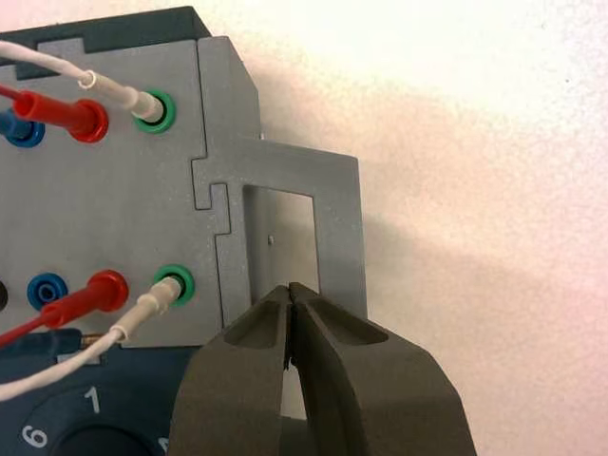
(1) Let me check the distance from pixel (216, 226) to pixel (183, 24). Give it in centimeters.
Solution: about 5.6 cm
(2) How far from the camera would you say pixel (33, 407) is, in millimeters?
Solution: about 129 mm
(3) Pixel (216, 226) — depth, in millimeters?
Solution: about 115 mm
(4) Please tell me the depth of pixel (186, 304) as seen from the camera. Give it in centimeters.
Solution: about 11.9 cm
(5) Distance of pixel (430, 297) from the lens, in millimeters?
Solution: about 158 mm
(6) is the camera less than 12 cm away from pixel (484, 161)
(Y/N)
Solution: N
